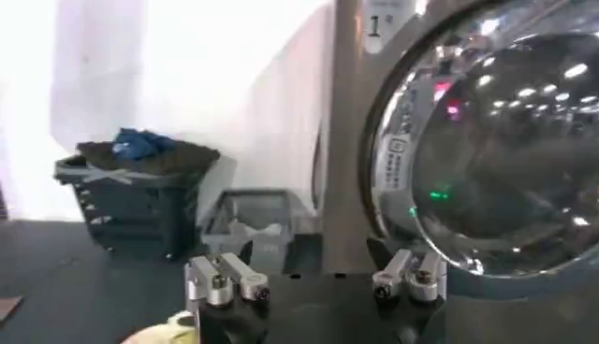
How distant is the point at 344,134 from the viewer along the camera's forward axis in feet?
1.89

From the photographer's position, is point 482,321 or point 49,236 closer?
point 482,321

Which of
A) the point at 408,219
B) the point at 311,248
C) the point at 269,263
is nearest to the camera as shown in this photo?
the point at 408,219

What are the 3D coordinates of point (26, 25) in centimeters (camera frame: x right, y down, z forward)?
(-111.7, -61.4, 125.7)

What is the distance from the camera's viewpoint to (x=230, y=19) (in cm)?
120.2

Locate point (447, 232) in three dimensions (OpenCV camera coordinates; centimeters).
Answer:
(32.2, 12.3, 67.3)

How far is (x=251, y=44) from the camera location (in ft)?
4.01

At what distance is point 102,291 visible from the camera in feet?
3.29

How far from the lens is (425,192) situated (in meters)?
0.65

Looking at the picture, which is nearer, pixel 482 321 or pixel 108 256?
pixel 482 321

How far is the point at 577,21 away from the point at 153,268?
4.273 ft

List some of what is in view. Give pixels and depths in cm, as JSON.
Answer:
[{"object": "black laundry basket", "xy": [136, 193], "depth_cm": 104.4}, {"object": "grey bin", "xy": [248, 220], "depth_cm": 136.5}, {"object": "dryer door", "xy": [505, 159], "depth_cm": 63.1}]

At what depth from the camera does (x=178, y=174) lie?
102.7 cm

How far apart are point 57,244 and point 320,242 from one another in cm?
110.5

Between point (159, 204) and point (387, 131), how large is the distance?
2.772ft

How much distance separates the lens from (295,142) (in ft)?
4.35

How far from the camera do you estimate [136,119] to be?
1.33 m

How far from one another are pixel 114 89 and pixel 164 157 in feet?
1.64
